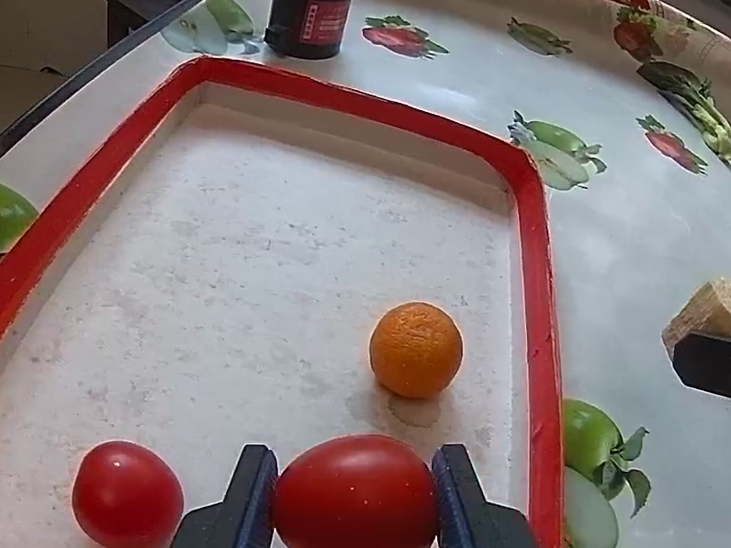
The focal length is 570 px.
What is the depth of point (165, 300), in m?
0.22
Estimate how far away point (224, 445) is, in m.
0.19
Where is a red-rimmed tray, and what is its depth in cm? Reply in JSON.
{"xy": [542, 301], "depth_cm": 23.6}
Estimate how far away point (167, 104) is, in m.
0.28
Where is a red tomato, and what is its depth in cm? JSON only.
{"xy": [355, 503], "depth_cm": 10.3}
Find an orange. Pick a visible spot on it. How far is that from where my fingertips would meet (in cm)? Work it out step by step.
Where the fingertips would meet: at (350, 462), depth ≈ 13.1 cm
Orange: at (415, 350), depth ≈ 19.7 cm
Ahead = object depth − fingertip depth = 19.7 − 13.1 = 6.6 cm
Right of the fingertips ≈ 2.3 cm
Down from the fingertips ≈ -2.2 cm
Distance = √(ahead² + right² + down²) = √(6.6² + 2.3² + (-2.2)²) = 7.3 cm
